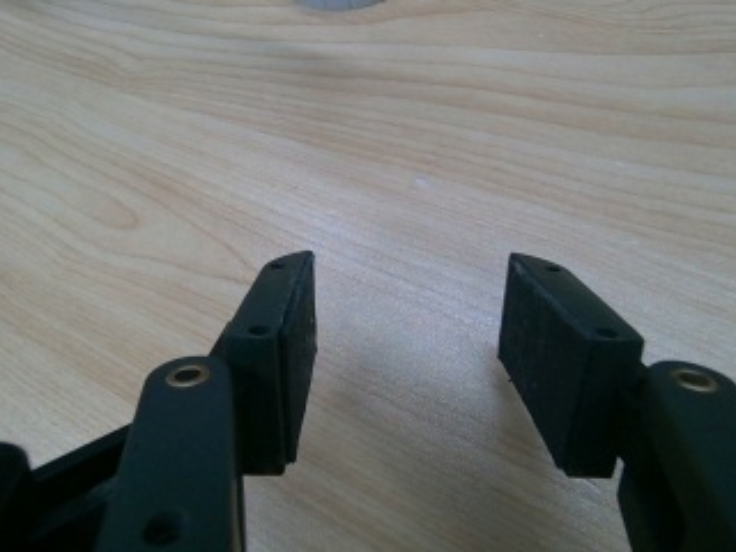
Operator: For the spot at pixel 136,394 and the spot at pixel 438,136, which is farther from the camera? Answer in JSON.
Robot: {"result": "spot at pixel 438,136"}
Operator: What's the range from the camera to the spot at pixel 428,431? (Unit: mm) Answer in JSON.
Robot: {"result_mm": 107}
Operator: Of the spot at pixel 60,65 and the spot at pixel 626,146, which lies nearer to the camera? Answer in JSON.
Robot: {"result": "spot at pixel 626,146"}
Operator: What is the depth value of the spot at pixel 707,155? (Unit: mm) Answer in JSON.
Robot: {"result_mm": 136}
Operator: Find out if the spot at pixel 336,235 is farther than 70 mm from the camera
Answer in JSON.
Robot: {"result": true}
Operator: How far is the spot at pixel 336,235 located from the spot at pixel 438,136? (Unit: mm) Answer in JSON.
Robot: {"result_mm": 46}
